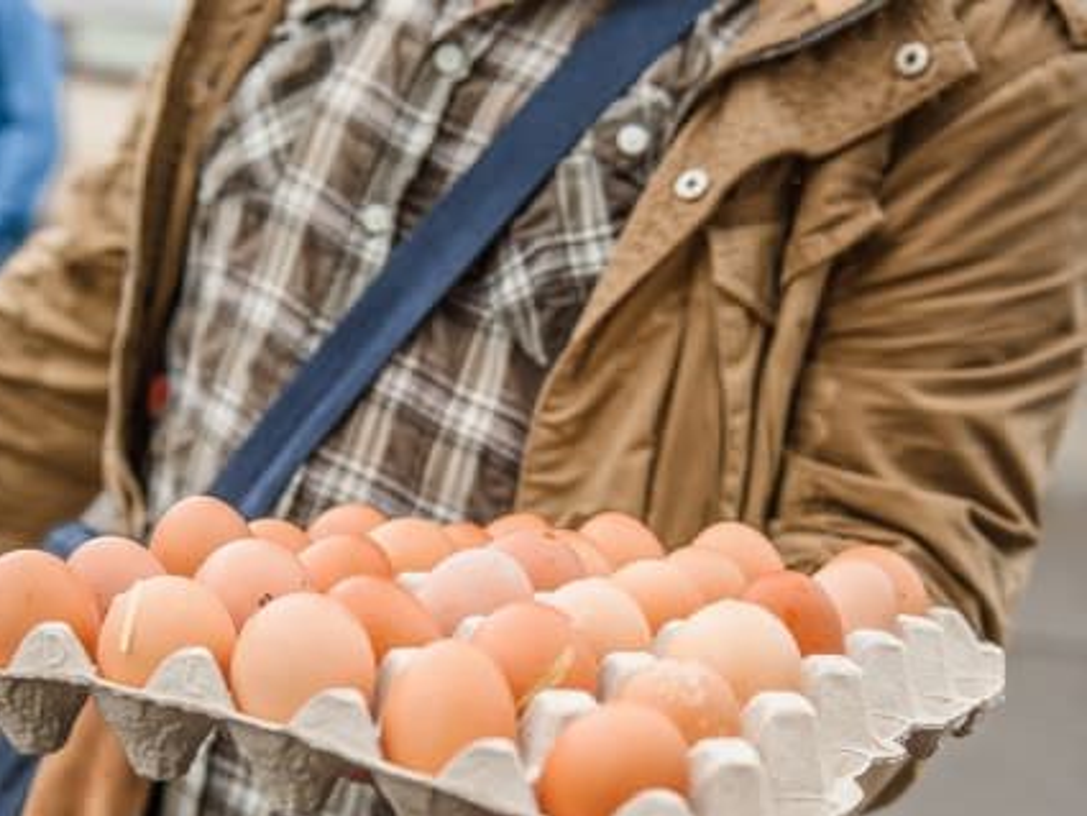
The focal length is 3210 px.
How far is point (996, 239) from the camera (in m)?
1.352
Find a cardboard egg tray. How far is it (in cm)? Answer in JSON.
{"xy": [489, 784], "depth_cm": 99.1}
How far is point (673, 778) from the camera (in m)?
0.993
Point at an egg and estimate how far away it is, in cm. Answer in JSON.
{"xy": [609, 763], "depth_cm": 98.9}
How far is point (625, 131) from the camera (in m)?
1.384
